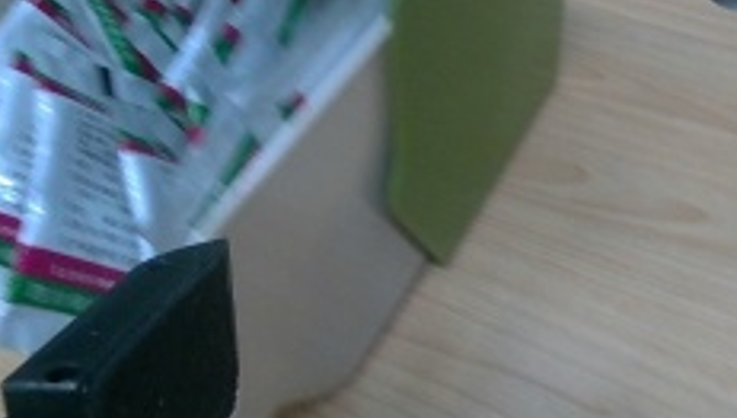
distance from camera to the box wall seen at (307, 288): 7.1 in
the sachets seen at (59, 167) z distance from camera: 7.0 in
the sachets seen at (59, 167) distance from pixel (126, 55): 2.1 in
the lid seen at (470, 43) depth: 8.2 in
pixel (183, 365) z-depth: 3.2 in
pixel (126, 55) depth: 8.6 in
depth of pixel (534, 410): 8.6 in
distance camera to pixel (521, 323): 9.4 in
